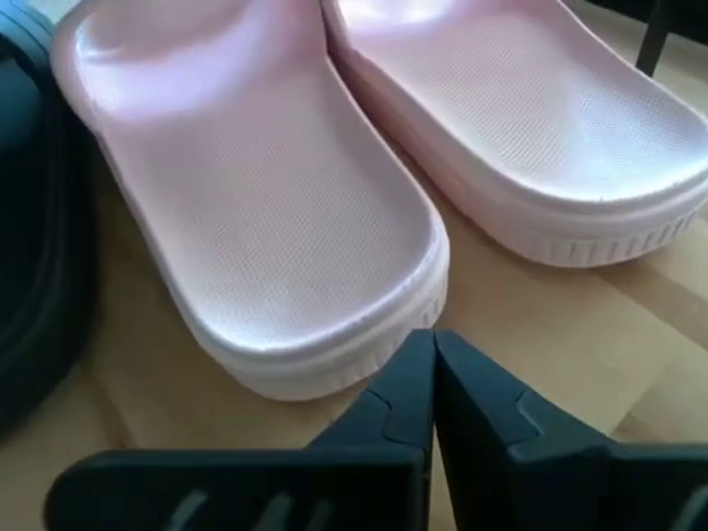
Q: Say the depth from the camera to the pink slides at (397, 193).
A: 0.141 m.
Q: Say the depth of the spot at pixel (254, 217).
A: 0.147 m.
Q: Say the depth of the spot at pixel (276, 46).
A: 0.190 m.
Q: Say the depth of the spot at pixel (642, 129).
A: 0.145 m.
